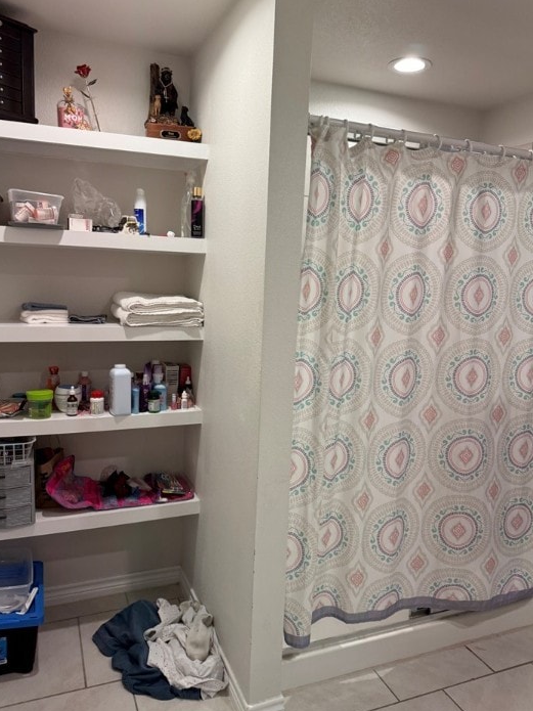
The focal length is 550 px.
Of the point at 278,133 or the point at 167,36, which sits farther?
the point at 167,36

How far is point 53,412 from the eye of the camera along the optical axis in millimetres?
2116

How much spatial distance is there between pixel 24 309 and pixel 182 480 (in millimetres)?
962

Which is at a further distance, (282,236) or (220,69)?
(220,69)

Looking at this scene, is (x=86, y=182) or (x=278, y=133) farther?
(x=86, y=182)

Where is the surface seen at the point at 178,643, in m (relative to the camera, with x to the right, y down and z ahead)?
(-0.32, 1.05, 2.01)

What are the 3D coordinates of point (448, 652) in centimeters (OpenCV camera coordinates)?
(73, 118, 220)

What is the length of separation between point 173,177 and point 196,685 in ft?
6.33

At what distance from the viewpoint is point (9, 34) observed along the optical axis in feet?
6.14

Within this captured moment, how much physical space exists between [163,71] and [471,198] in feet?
4.24

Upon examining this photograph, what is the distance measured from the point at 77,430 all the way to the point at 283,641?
106 centimetres

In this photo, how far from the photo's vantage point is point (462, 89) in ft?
8.74

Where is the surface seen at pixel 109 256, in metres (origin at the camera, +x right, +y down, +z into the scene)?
(-0.64, -0.41, 2.27)

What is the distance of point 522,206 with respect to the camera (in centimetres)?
202

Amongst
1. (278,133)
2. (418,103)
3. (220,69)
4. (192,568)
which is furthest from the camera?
(418,103)

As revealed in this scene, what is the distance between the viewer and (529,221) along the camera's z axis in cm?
204

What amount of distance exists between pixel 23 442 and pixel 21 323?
1.41 feet

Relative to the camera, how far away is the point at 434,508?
2081mm

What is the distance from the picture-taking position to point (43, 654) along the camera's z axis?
2.09 meters

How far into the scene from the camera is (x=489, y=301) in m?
2.03

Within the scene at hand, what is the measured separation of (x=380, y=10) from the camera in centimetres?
189

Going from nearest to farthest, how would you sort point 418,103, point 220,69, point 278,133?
point 278,133
point 220,69
point 418,103

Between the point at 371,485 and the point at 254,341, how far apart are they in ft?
2.33
